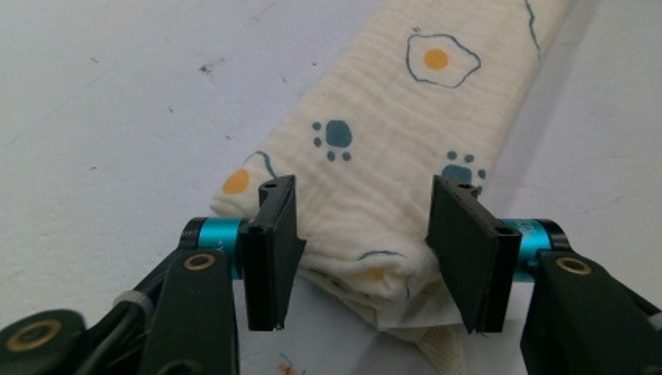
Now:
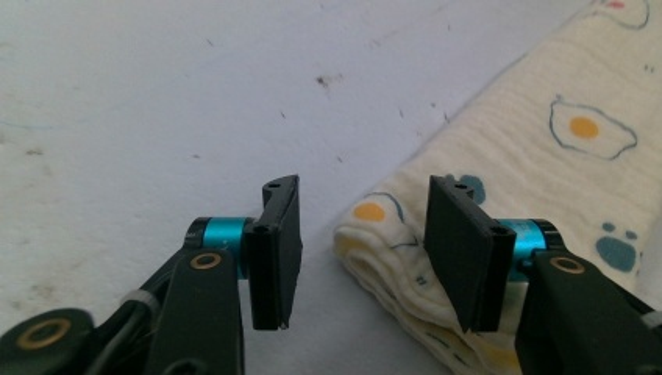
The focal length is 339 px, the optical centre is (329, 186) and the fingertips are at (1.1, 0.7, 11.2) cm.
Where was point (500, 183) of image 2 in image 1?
[364, 124]
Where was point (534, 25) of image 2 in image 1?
out of view
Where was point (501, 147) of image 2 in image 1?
[364, 89]
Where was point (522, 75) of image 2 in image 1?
[382, 14]
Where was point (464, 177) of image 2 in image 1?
[330, 122]
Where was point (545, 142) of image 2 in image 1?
[403, 79]
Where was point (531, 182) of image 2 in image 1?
[391, 119]
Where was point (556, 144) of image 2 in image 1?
[412, 79]
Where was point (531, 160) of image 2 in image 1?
[391, 98]
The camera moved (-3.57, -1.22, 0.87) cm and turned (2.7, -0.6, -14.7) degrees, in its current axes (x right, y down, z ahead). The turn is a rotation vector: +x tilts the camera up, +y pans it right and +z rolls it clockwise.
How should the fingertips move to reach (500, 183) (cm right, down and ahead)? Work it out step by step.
Same point in image 1: (364, 124)
Lens distortion: small
Corrected for the turn = (364, 124) rotated by (-2.7, 0.6, 14.7) degrees = (380, 151)
Parallax in x = 380 − 500 = -120 px
Pixels from centre = 380 − 329 = 51 px
Depth = (focal length × move right − pixels from centre × move ahead) / parallax = (339 × (-3.57) − 51 × 0.87) / (-120) = (-1210.23 − 44.37) / (-120) = -1254.6 / (-120) = 10.5 cm
Right of the camera = (x − centre x) × depth / focal length = (500 − 329) × 10.5 / 339 = 5.3 cm
Down from the camera = (y − centre y) × depth / focal length = (183 − 186) × 10.5 / 339 = -0.1 cm
From the fingertips = (right, down, depth) − fingertips = (5.3, -0.1, 10.5) − (1.1, 0.7, 11.2) = (4.2, -0.8, -0.7) cm
Would closing now pinch that exact spot? maybe
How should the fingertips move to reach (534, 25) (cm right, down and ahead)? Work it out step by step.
Same point in image 1: out of view, so can't triangulate
Depth by eye ≈ 20.5 cm
Right of the camera ≈ 12.6 cm
Down from the camera ≈ -9.8 cm
From the fingertips = (right, down, depth) − fingertips = (12.6, -9.8, 20.5) − (1.1, 0.7, 11.2) = (11.5, -10.5, 9.3) cm
Would closing now pinch that exact spot? no
